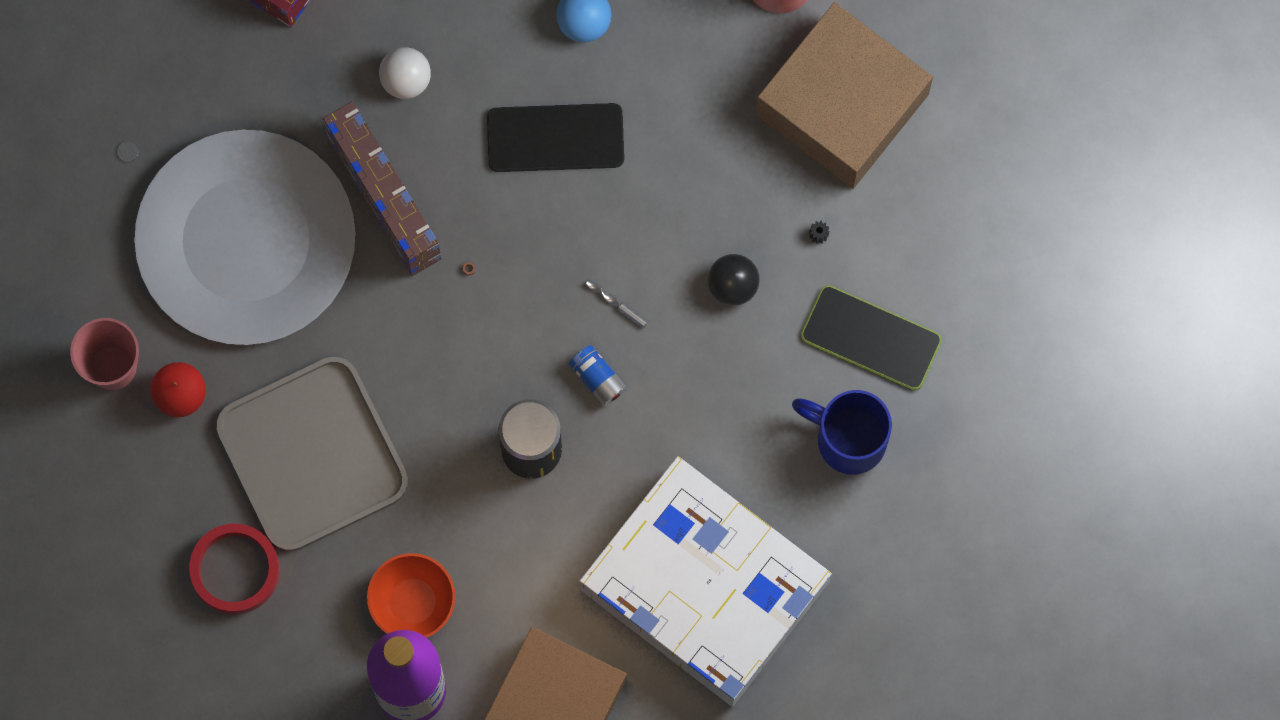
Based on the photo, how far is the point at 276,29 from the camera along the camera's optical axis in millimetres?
5394

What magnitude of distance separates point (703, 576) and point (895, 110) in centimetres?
55.1

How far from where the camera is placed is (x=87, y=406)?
5309mm

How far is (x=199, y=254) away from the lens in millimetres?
5339

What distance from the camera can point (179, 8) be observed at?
212.51 inches

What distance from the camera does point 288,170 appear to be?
17.556 ft

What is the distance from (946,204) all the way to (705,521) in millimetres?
456

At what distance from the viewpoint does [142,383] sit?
17.436 feet

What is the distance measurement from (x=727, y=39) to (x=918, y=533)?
0.59 meters

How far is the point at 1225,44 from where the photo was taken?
5.39 metres

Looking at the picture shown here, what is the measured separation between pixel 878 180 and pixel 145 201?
80.5cm

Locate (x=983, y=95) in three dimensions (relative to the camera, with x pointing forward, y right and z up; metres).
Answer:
(5.382, 0.379, 0.292)

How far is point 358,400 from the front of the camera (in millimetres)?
5309

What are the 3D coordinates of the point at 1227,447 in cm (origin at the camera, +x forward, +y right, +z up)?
(530.6, 64.0, -9.5)
